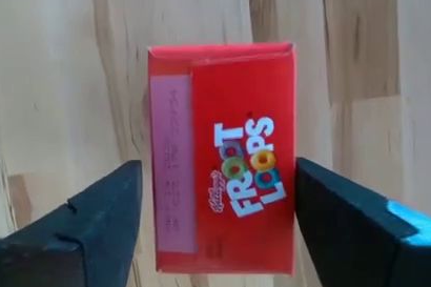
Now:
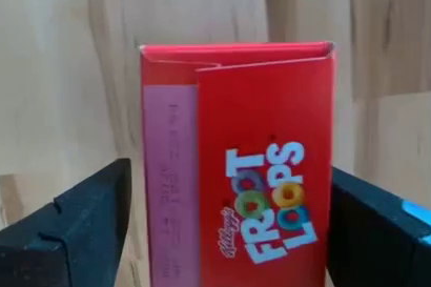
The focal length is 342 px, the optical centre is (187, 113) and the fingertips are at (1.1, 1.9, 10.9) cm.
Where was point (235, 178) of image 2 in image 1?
[221, 147]
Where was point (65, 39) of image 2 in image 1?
[74, 52]
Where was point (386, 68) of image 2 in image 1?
[358, 76]
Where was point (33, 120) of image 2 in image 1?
[43, 124]
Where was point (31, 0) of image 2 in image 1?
[44, 18]
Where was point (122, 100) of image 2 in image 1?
[124, 105]
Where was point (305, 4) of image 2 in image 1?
[285, 21]
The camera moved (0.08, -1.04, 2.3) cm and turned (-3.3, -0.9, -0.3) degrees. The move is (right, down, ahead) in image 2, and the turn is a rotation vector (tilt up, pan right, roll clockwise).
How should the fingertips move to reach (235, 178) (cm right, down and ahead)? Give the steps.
In image 1: (221, 147)
Lens distortion: small
With the camera's turn undone = (221, 147) rotated by (3.3, 0.9, 0.3) degrees = (226, 127)
Shift in y = 127 - 178 = -51 px
Pixels from centre = 127 - 113 = 14 px
Depth = (focal length · move down - pixels from centre · move ahead) / shift = (342 · (-1.04) - 14 · 2.3) / (-51) = (-355.68 - 32.2) / (-51) = -387.88 / (-51) = 7.6 cm
Right of the camera = (x - centre x) · depth / focal length = (235 - 187) · 7.6 / 342 = 1.1 cm
Down from the camera = (y - centre y) · depth / focal length = (178 - 113) · 7.6 / 342 = 1.4 cm
Offset = (right, down, depth) - fingertips = (1.1, 1.4, 7.6) - (1.1, 1.9, 10.9) = (0.0, -0.5, -3.3) cm
Between the fingers? maybe
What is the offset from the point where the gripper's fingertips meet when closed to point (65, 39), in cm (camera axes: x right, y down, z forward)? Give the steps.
In image 1: (74, 52)
Lens distortion: small
With the camera's turn undone = (74, 52) rotated by (3.3, 0.9, 0.3) degrees = (79, 31)
Shift in x = 79 - 65 = 14 px
Pixels from centre = 79 - 187 = -108 px
Depth = (focal length · move right - pixels from centre · move ahead) / shift = (342 · 0.08 - (-108) · 2.3) / 14 = (27.36 - (-248.4)) / 14 = 275.76 / 14 = 19.7 cm
Right of the camera = (x - centre x) · depth / focal length = (65 - 187) · 19.7 / 342 = -7.0 cm
Down from the camera = (y - centre y) · depth / focal length = (39 - 113) · 19.7 / 342 = -4.3 cm
Offset = (right, down, depth) - fingertips = (-7.0, -4.3, 19.7) - (1.1, 1.9, 10.9) = (-8.1, -6.2, 8.8) cm
Between the fingers? no
